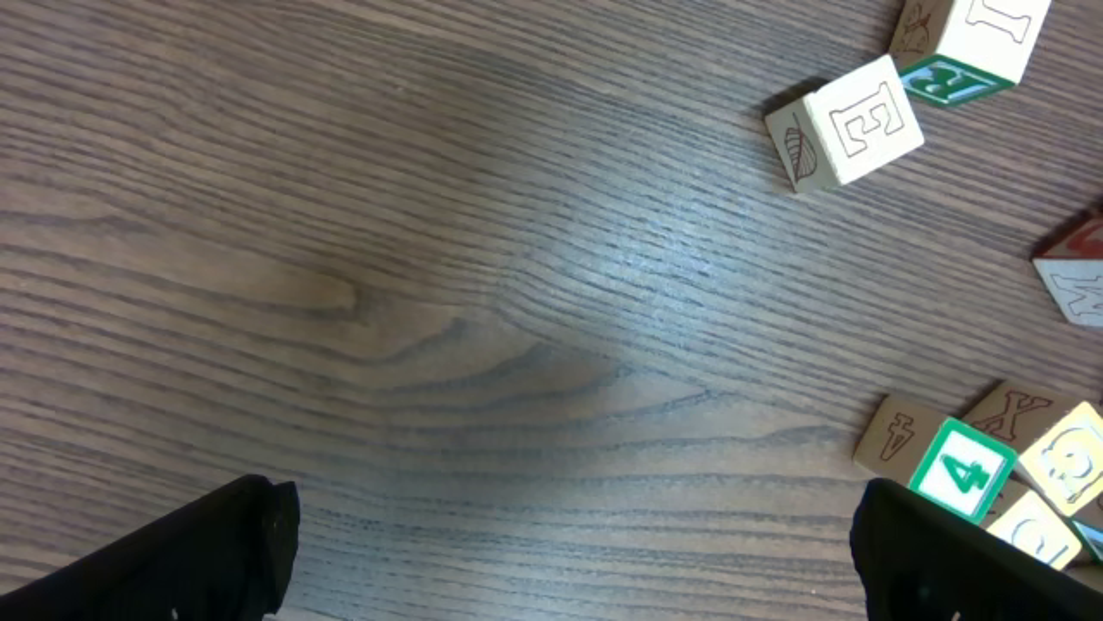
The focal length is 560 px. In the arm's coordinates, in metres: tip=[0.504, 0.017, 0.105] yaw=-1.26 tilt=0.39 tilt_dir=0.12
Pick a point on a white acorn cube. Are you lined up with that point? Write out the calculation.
White acorn cube: pixel (845, 130)
Spot straight below the gripper: (528, 383)
Error right in the picture ≈ 0.096 m
Error up in the picture ≈ 0.085 m
Picture right, in the arm's axes = (cos(yaw), sin(yaw)) = (cos(-1.26), sin(-1.26)) = (0.306, -0.952)
Picture up, in the arm's axes = (-sin(yaw), cos(yaw)) = (0.952, 0.306)
Move = error right × picture right + error up × picture up = 0.096 × (0.306, -0.952) + 0.085 × (0.952, 0.306) = (0.110, -0.065) m
Goal = tip + move = (0.504, 0.017) + (0.110, -0.065) = (0.614, -0.048) m
Distance to move = √(0.110² + (-0.065)²) = 0.128 m
Lined up (within 0.02 m)? 0.128 ≥ 0.02, so no
